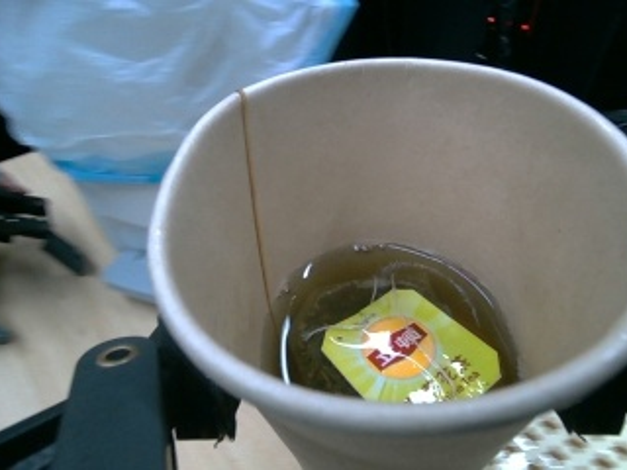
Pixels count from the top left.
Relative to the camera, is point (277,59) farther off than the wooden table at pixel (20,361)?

No

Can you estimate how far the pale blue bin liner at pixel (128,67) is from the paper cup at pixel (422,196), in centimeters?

17.8 cm

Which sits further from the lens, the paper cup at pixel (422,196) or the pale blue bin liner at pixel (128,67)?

The pale blue bin liner

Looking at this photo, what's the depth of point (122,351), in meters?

0.070 m

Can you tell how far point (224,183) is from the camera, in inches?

3.5 in

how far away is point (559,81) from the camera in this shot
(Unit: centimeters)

168.5 cm

